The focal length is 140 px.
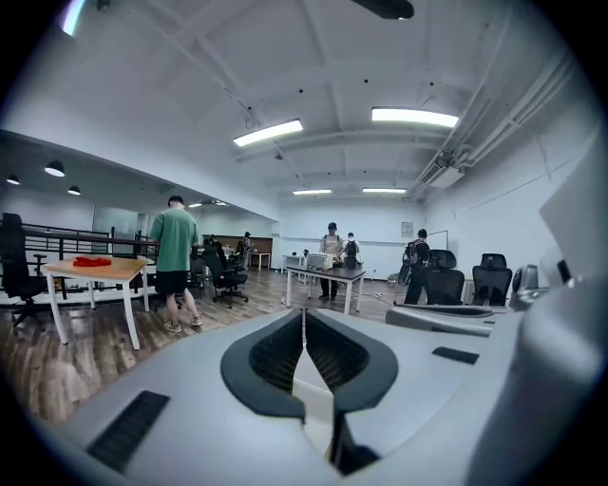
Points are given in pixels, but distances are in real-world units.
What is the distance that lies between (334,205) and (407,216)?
106.61 inches

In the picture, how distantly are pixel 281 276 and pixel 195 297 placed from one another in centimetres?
296.3

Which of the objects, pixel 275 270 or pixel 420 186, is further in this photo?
pixel 275 270

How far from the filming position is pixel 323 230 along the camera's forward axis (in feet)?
17.762

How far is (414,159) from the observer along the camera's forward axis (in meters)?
2.779

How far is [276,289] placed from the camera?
331.9 centimetres

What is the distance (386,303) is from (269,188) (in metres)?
4.864

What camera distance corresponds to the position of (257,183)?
4.429 metres

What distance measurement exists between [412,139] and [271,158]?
3371 mm

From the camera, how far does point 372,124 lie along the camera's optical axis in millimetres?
2161

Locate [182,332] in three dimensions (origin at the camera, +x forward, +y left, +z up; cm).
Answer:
(118.5, 136.1, -105.5)

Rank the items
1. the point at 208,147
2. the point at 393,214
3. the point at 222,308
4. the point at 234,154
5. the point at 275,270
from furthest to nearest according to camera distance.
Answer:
the point at 275,270
the point at 393,214
the point at 234,154
the point at 208,147
the point at 222,308

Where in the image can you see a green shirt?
[173,261]

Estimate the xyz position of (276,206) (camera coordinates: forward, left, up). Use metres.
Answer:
(5.651, 1.021, 1.378)

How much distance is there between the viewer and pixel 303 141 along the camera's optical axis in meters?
2.833

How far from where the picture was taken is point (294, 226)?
18.918ft

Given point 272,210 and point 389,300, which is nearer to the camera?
point 389,300

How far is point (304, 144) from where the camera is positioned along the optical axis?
2829 mm
